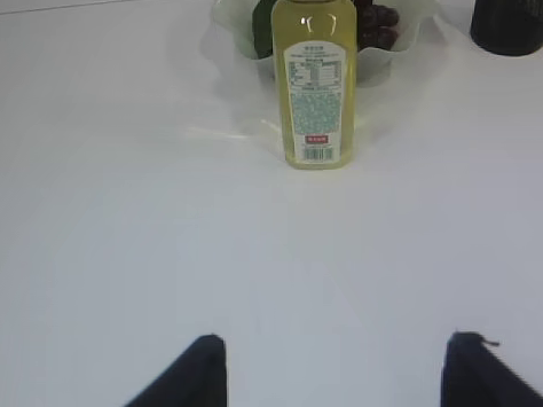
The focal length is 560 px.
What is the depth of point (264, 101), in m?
0.547
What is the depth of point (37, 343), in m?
0.390
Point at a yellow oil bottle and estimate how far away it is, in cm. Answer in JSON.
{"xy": [317, 81], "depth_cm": 41.6}
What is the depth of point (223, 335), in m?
0.390
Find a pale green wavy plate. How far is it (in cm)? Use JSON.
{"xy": [233, 1], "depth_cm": 57.6}
